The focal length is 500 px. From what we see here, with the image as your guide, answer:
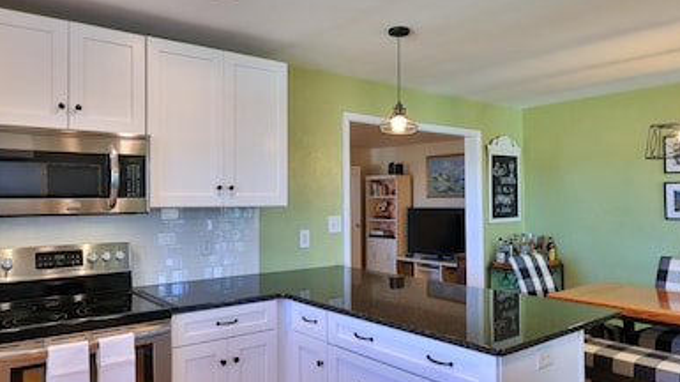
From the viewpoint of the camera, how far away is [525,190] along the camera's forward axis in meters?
5.23

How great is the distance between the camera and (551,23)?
2.72 m

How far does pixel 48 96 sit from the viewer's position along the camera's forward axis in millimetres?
2105

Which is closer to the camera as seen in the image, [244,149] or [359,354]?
[359,354]

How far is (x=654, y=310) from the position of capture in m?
3.08

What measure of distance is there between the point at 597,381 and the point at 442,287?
4.33 feet

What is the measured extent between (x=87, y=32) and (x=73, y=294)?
1.27m

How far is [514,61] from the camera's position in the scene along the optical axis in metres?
3.42

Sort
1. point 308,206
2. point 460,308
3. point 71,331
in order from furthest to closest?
1. point 308,206
2. point 460,308
3. point 71,331

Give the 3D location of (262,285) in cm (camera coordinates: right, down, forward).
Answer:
(-44, 53, 275)

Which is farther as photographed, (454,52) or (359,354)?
(454,52)

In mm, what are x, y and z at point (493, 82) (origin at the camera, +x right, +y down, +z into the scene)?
(1184, -849, 4024)

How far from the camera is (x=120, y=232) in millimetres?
2557

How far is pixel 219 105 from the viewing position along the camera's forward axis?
266 cm

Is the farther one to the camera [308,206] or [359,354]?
[308,206]

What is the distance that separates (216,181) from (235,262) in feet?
2.04

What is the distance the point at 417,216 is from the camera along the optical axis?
730 cm

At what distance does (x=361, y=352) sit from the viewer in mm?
2173

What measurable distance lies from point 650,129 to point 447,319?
11.0 ft

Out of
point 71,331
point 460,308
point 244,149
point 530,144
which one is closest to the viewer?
point 71,331

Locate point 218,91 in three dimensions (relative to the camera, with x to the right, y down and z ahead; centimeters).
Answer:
(-67, -54, 266)

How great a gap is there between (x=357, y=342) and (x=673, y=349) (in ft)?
7.64

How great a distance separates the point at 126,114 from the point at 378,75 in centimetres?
193
